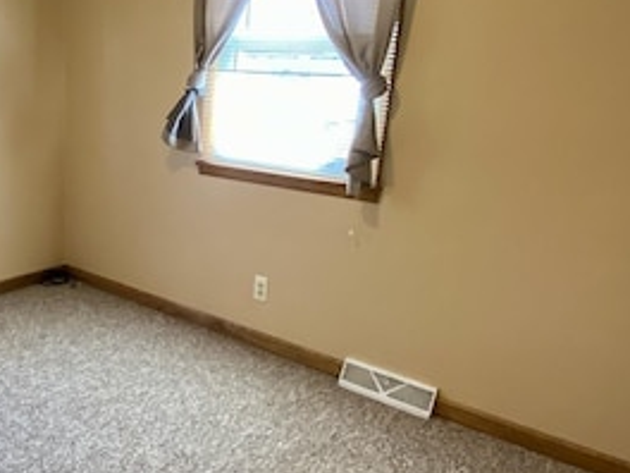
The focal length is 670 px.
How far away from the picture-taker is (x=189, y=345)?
3.28 meters

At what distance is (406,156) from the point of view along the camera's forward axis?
2.80 metres

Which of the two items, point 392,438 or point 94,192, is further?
point 94,192

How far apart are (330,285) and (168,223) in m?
0.99

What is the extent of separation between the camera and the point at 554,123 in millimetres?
2521

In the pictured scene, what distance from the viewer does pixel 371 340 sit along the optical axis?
3033 millimetres

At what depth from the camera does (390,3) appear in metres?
2.67

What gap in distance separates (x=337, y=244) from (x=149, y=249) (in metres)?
1.17

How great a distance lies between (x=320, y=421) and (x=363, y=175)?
3.29ft

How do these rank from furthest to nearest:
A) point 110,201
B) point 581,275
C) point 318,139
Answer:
point 110,201, point 318,139, point 581,275

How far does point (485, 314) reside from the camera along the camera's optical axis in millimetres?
2765

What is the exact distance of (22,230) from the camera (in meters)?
3.68

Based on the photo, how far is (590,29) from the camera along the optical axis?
7.93 ft

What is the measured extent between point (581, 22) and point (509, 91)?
0.29m

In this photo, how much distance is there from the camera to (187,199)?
11.2ft

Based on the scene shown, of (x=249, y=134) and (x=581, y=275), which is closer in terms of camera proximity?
(x=581, y=275)

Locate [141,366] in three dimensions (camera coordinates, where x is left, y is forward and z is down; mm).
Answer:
(805, 2976, 601)

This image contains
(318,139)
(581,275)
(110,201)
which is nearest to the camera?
(581,275)

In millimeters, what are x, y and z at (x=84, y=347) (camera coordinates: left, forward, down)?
(1126, 3090, 544)

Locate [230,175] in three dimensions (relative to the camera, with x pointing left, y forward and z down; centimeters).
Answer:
(43, 325, -30)

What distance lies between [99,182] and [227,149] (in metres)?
0.94

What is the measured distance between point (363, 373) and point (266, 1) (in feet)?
5.60

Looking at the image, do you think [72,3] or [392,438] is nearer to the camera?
[392,438]
